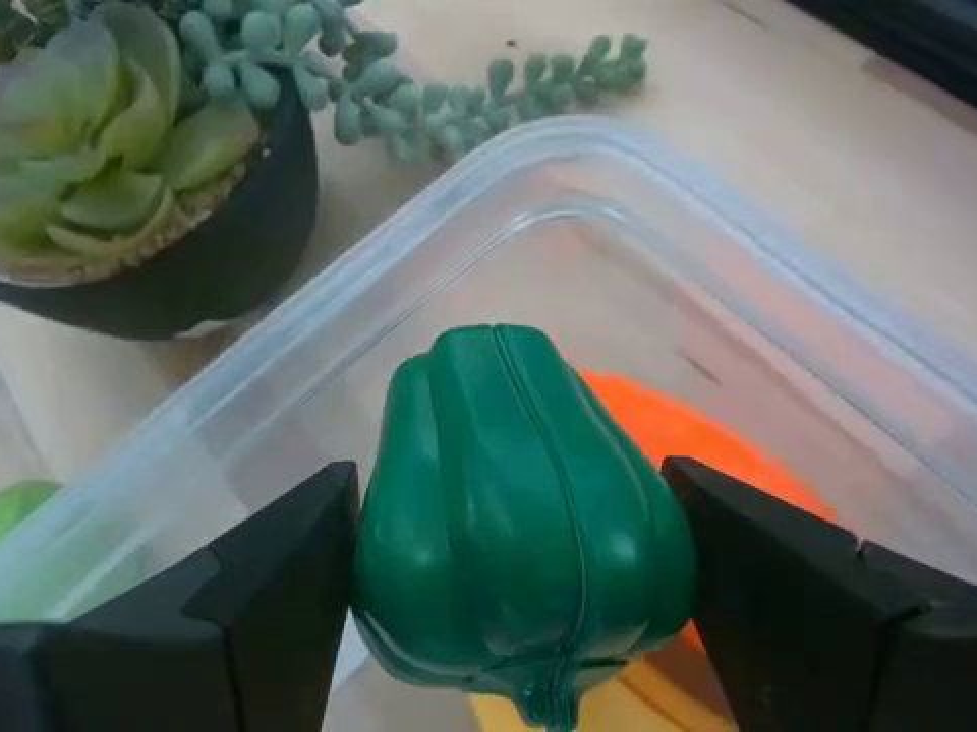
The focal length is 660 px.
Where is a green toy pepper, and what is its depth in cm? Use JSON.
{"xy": [524, 552], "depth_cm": 7.7}
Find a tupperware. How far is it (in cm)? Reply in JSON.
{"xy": [579, 236], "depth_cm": 19.3}
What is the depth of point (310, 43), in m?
0.17
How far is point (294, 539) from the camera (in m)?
0.08
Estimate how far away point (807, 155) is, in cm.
18.7
